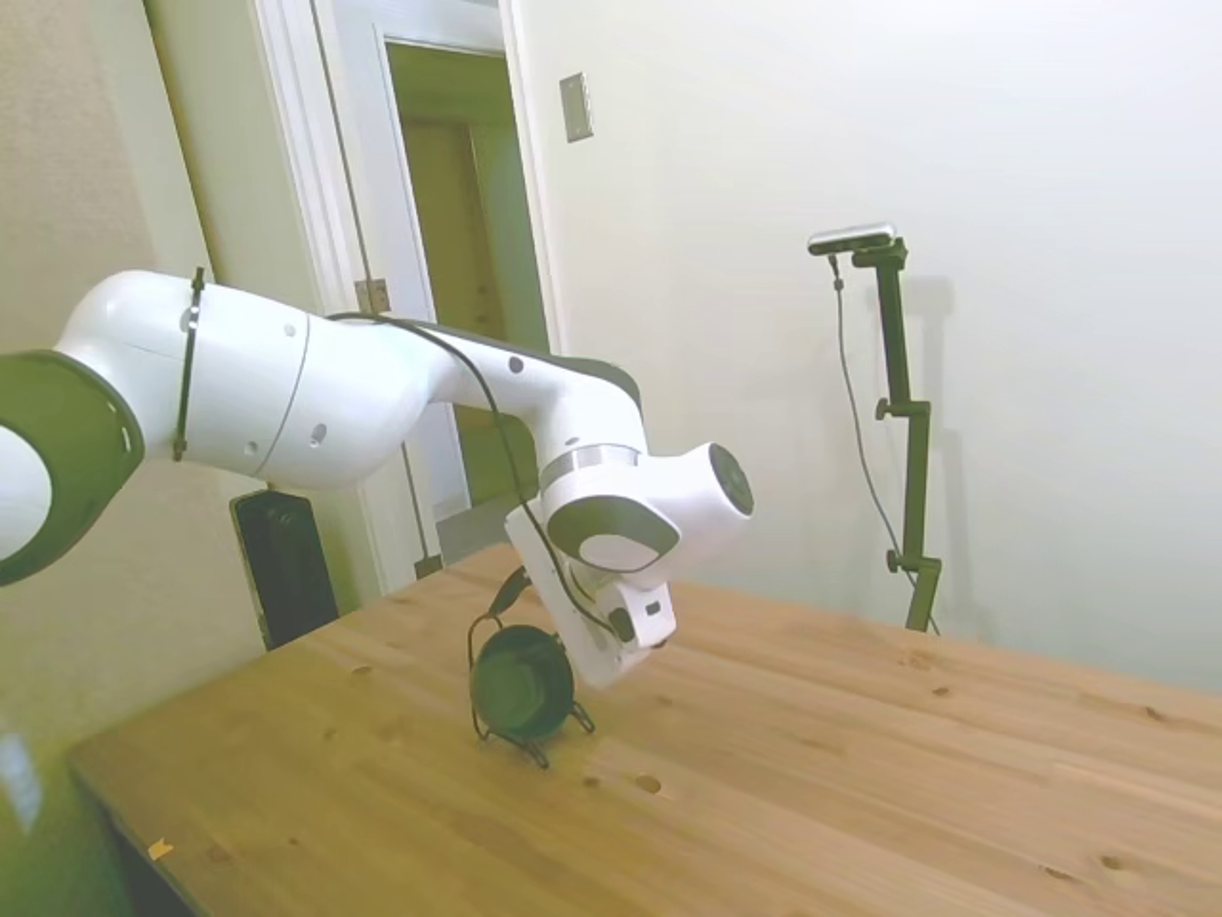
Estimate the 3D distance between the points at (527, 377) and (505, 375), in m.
0.022
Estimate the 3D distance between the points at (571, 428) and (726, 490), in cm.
13.4
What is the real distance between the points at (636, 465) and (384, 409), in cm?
21.0
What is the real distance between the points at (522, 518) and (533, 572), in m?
0.055
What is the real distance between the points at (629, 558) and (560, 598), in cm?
16.6
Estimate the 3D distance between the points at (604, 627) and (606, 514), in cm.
17.6
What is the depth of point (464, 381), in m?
0.581
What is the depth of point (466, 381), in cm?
58.2
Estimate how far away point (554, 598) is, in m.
0.751
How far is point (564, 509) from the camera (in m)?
0.575
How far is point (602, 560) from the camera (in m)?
0.605
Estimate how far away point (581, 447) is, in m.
0.595
